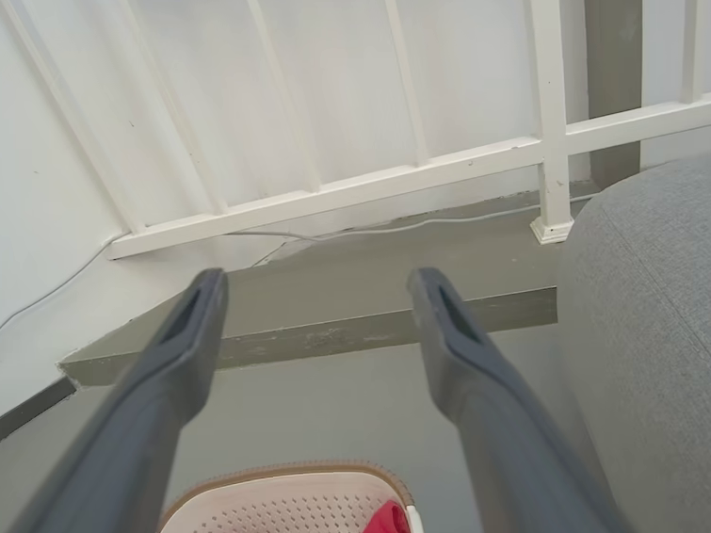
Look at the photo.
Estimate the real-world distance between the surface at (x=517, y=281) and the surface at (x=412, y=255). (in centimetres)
21.1 cm
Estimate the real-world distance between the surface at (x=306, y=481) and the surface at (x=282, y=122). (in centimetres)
75.0 cm
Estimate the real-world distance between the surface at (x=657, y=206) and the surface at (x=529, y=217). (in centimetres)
52.8 cm
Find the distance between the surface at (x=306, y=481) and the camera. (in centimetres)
50.4 cm
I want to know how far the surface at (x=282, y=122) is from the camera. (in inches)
39.4 in
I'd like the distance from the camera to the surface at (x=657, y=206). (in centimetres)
40.4 cm
